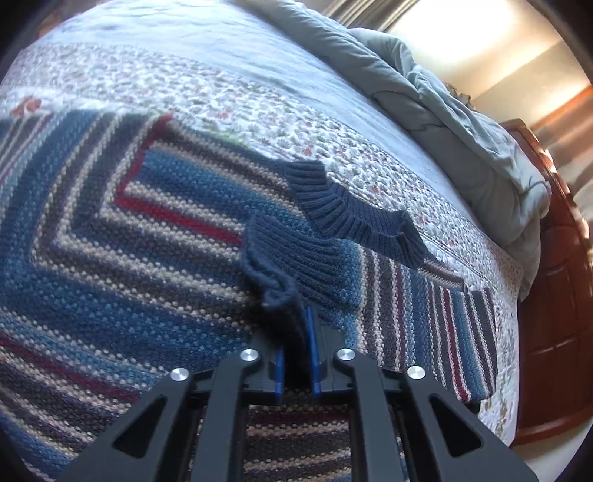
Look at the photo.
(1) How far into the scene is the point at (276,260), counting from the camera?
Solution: approximately 141 millimeters
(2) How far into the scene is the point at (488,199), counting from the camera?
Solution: approximately 484 millimeters
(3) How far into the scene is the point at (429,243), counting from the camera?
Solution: approximately 296 millimeters
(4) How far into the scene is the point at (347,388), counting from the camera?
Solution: approximately 67 millimeters
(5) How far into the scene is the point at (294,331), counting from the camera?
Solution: approximately 96 millimeters
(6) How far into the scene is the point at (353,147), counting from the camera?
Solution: approximately 297 millimeters
